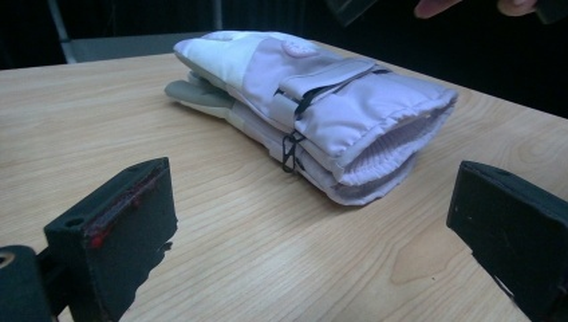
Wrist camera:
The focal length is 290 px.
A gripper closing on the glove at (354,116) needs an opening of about 9.3 cm.
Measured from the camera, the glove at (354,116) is 16.4 cm away.
